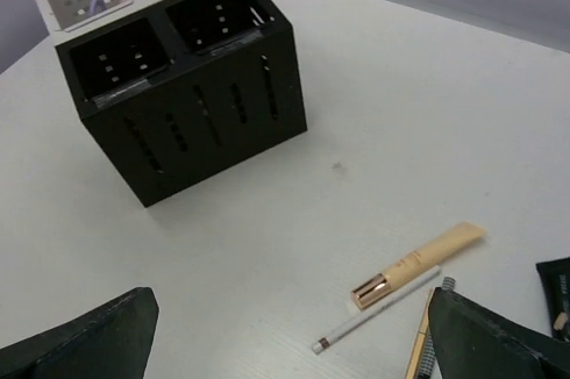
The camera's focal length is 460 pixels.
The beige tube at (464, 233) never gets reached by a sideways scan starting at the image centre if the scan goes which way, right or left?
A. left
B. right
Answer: A.
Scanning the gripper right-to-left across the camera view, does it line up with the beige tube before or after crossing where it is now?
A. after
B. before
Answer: B.
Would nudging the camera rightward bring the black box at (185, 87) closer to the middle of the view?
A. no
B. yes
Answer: A.
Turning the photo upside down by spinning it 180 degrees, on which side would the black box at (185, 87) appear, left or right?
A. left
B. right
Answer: B.
